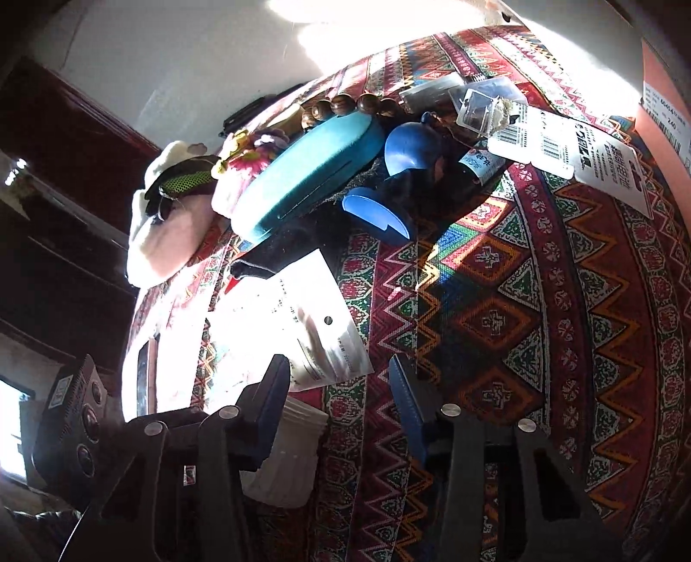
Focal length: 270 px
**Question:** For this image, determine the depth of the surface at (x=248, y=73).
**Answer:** 542mm

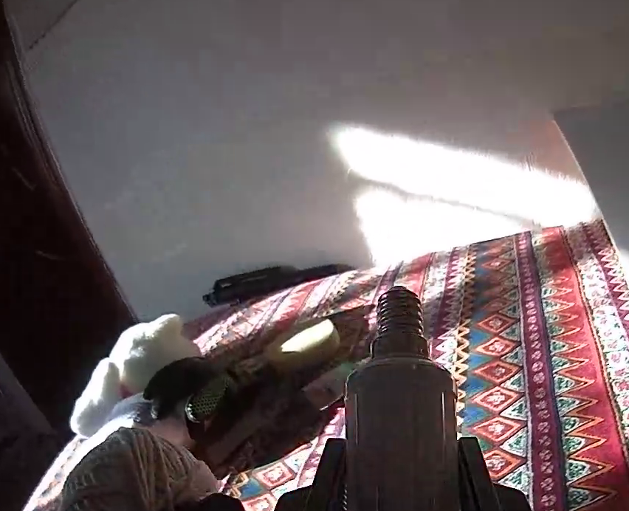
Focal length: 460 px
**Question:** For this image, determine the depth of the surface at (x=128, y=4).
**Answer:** 868mm

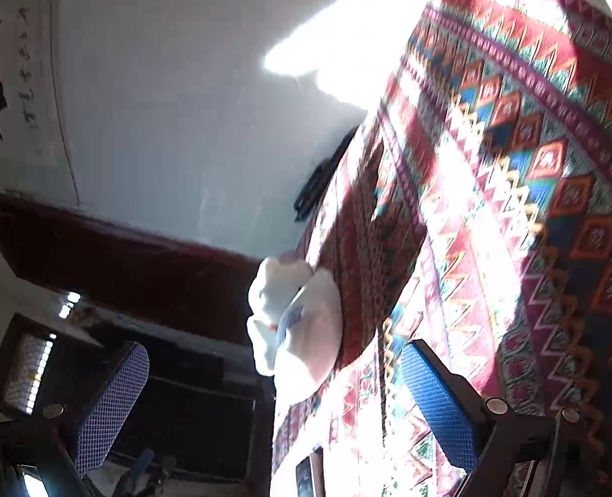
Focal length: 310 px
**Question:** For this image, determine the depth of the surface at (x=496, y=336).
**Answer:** 211mm

